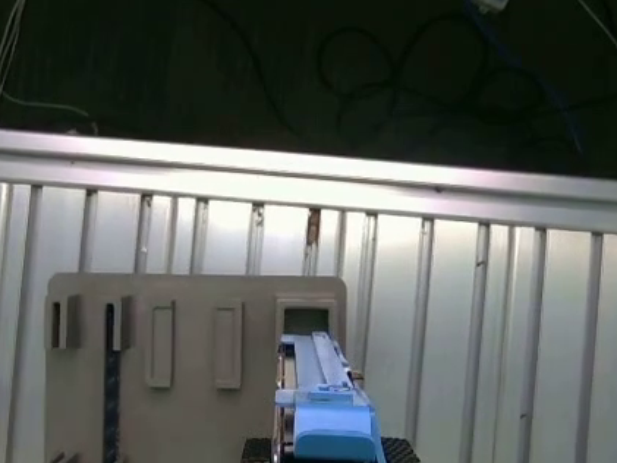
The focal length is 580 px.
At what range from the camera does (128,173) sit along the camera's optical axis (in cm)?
41.0

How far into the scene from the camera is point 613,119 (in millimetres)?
1275

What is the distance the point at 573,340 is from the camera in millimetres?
414

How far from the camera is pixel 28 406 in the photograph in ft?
1.309

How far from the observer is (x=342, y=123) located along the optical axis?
1.262 meters

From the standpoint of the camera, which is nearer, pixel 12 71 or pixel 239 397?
pixel 239 397

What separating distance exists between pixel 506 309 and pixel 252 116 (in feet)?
3.067

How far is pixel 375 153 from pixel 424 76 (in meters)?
0.196

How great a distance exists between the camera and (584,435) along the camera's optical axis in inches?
16.18

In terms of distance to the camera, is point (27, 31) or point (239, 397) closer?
point (239, 397)

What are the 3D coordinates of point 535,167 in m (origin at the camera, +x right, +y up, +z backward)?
(0.488, 0.137, -1.268)

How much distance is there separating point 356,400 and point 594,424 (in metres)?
0.331

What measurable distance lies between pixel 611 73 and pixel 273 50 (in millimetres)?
735

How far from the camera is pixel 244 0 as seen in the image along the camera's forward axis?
4.160ft

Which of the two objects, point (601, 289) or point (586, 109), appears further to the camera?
point (586, 109)

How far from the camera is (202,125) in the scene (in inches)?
49.48

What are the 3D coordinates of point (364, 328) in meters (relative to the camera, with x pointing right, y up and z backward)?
(0.039, -0.069, -0.410)

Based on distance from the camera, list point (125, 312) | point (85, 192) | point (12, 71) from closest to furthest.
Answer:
point (125, 312), point (85, 192), point (12, 71)

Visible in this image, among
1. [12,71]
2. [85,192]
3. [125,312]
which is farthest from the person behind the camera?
[12,71]

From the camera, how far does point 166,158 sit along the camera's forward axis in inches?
16.09

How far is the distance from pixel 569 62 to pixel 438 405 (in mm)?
1103

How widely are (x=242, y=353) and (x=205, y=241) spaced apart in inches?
3.27

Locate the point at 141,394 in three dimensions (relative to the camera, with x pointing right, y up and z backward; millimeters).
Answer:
(-115, -112, -393)
